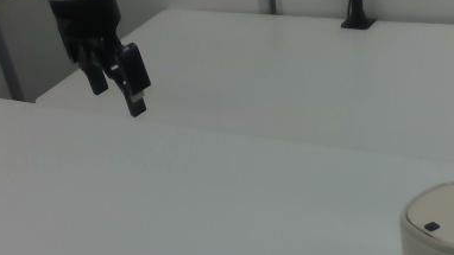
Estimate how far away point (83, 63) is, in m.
0.92
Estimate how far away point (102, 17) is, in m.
0.84
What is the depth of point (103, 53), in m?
0.87
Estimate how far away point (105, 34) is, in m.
0.85
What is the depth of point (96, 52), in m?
0.88
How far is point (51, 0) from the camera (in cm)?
84.4
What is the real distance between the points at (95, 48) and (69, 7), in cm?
6.8
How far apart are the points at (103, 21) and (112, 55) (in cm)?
4.2
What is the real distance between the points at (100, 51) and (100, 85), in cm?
10.3
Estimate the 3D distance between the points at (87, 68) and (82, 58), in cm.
3.1
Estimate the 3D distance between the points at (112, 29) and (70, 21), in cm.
4.9
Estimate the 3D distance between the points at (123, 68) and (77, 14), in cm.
7.9
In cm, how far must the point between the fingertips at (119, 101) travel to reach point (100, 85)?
4.2
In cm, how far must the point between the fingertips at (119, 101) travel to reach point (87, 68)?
5.9
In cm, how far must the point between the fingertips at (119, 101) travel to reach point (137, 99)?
6.0
